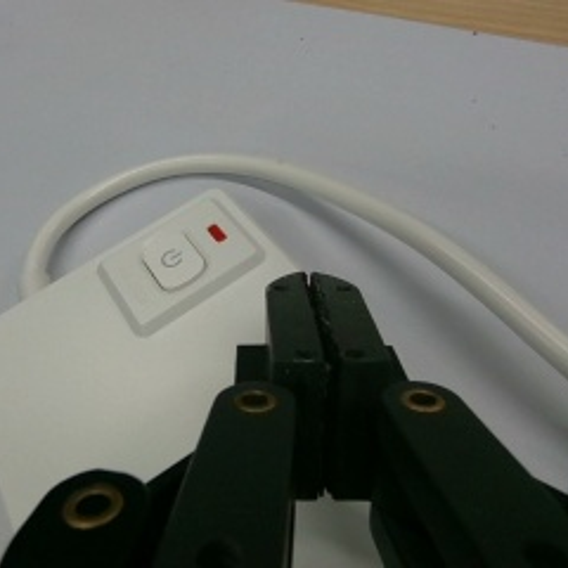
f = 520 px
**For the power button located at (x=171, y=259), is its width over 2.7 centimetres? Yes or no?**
No.

